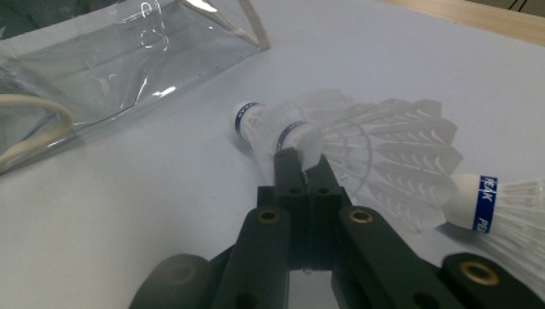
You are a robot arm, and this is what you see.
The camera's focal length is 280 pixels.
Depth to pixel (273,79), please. 236 mm
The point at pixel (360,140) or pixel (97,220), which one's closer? The point at pixel (360,140)
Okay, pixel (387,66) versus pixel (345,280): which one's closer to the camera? Pixel (345,280)
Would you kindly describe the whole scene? Several white shuttlecocks with blue bands lie on a pale surface, and the black jaws of a gripper are in front of them. A transparent bag with cream cords lies at the upper left. A strip of light wood-coloured material is visible at the upper right.
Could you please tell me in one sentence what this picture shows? A black gripper is reaching towards white shuttlecocks on a pale tabletop, with a clear plastic bag nearby.
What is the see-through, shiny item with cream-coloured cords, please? A clear plastic bag
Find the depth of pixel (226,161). 182 mm
